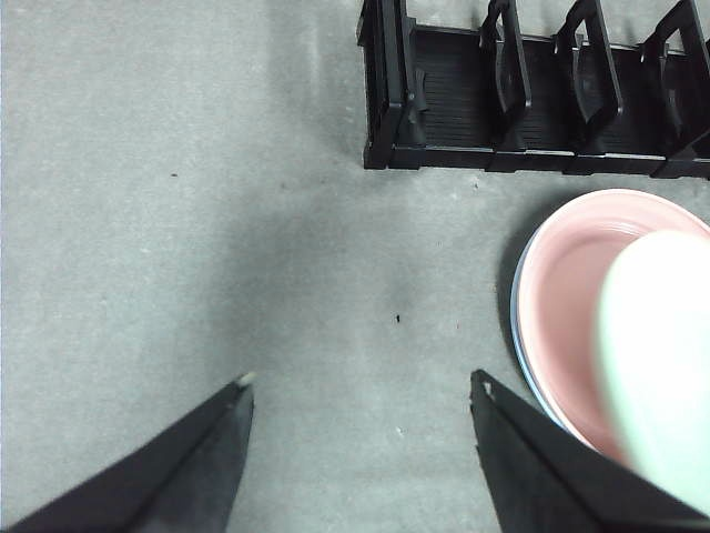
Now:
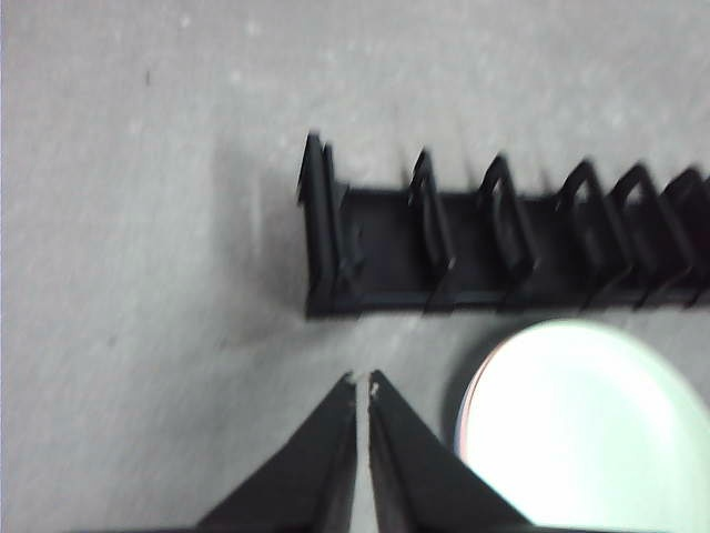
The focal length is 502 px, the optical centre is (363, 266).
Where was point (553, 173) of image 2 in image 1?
[637, 25]
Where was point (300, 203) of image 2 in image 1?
[361, 42]
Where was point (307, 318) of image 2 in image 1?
[366, 165]
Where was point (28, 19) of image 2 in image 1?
out of view
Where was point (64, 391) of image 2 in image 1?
[132, 219]
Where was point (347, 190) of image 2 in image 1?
[414, 25]
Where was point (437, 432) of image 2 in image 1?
[492, 284]
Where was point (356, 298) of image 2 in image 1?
[419, 144]
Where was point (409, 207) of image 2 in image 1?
[480, 48]
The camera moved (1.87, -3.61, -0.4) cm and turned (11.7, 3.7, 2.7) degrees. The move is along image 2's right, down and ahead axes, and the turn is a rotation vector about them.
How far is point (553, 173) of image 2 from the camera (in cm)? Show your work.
Same point in image 1: (637, 25)
Lens distortion: small
With the camera's turn undone = (637, 25) rotated by (-11.7, -3.7, -2.7) degrees = (570, 136)
Shift in y = 136 - 173 = -37 px
Pixels from centre = 136 - 266 = -130 px
Depth = (focal length * move down - pixels from centre * move ahead) / shift = (502 * (-3.61) - (-130) * (-0.4)) / (-37) = (-1812.22 - 52) / (-37) = -1864.22 / (-37) = 50.4 cm
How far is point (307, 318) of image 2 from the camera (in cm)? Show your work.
Same point in image 1: (366, 165)
Lens distortion: small
With the camera's turn undone = (366, 165) rotated by (-11.7, -3.7, -2.7) degrees = (331, 269)
Shift in y = 269 - 318 = -49 px
Pixels from centre = 269 - 266 = 3 px
Depth = (focal length * move down - pixels from centre * move ahead) / shift = (502 * (-3.61) - 3 * (-0.4)) / (-49) = (-1812.22 - (-1.2)) / (-49) = -1811.02 / (-49) = 37.0 cm
